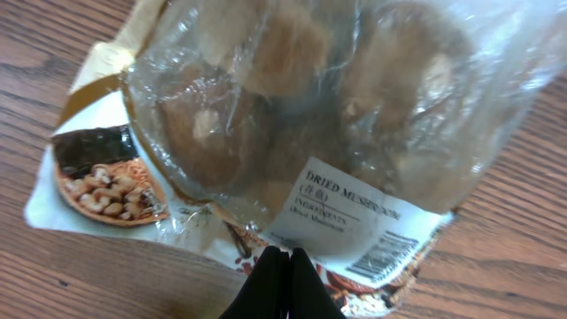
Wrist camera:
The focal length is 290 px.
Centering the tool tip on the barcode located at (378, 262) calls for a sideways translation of 32 mm to the right.
